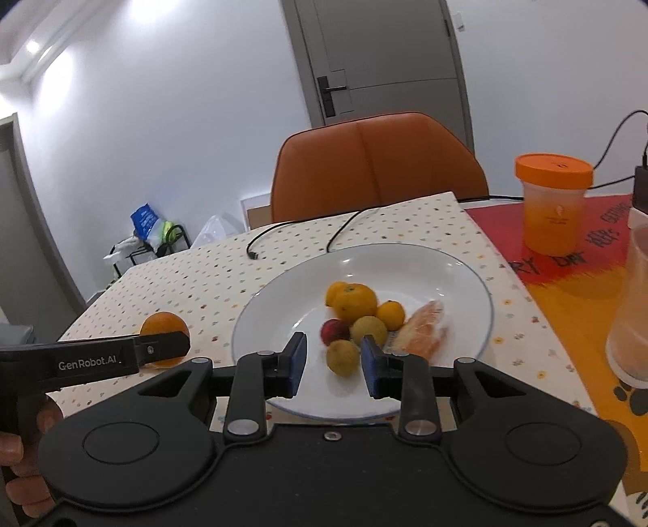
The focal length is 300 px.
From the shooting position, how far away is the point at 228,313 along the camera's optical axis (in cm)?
32.6

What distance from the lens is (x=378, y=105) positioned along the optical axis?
4.646 feet

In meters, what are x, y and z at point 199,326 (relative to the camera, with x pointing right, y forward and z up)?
(-0.151, 0.315, -0.066)

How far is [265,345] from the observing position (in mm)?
241

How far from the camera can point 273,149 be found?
1.571 metres

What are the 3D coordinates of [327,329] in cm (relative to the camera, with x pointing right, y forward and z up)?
(-0.4, 23.4, -4.7)

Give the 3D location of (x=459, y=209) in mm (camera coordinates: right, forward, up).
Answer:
(195, 433, 91)

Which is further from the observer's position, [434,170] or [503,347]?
[434,170]

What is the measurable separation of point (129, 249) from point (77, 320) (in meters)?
1.619

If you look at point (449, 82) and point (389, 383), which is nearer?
point (389, 383)

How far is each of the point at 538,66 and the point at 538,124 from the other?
0.219 metres

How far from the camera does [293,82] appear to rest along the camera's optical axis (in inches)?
54.29

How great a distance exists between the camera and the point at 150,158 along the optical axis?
1598 millimetres

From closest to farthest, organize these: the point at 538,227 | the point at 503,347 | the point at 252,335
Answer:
the point at 503,347, the point at 252,335, the point at 538,227

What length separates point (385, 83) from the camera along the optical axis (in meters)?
1.352

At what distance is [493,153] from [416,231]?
1.204m

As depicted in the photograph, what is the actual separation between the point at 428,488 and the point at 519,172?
33.9cm

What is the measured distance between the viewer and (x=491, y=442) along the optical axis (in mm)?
47

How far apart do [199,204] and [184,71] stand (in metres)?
0.850

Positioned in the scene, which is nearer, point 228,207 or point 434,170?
point 434,170

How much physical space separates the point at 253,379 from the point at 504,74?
1.349 meters

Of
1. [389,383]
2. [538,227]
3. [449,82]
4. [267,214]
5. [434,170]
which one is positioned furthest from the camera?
[267,214]

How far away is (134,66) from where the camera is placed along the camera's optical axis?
128.2 centimetres
